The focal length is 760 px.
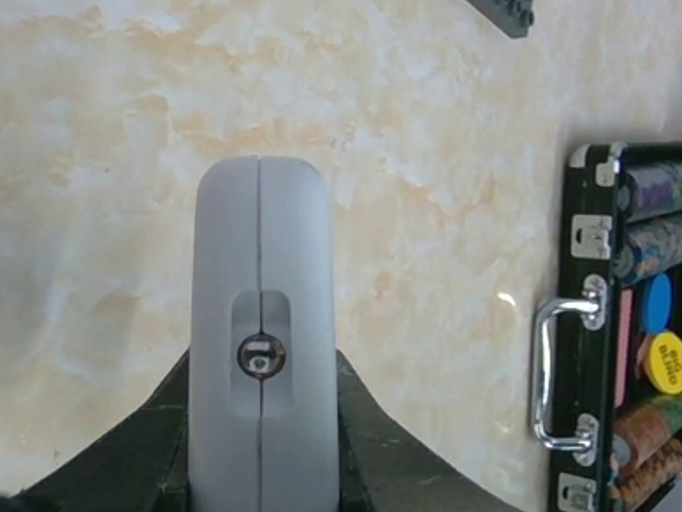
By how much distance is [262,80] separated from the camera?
300 mm

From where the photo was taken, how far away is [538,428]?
525mm

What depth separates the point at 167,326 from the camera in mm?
273

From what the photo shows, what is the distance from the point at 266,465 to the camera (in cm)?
8.8

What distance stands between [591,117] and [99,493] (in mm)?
535

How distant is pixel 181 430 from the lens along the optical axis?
0.333 feet

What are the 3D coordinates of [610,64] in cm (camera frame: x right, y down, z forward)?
(19.6, -14.0, 58.1)

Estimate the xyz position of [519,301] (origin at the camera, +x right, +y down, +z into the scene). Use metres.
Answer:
(0.112, 0.030, 0.499)

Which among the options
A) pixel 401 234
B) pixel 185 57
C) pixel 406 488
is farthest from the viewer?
pixel 401 234

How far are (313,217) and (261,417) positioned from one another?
2.6cm

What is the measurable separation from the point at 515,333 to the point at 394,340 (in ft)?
0.447

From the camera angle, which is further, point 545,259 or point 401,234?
point 545,259

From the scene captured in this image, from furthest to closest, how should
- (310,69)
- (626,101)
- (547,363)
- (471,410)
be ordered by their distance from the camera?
1. (626,101)
2. (547,363)
3. (471,410)
4. (310,69)

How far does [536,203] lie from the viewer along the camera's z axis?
50.4 centimetres

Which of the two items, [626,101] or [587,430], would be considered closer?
[587,430]

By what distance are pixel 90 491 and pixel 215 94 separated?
220 mm

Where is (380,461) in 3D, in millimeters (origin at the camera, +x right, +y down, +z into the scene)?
(5, 26, 95)

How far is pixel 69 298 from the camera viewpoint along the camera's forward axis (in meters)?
0.240

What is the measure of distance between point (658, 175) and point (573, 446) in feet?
0.636

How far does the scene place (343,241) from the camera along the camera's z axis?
0.349m

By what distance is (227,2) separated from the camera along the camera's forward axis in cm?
28.2

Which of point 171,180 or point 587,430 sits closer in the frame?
point 171,180

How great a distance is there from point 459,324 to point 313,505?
1.185ft
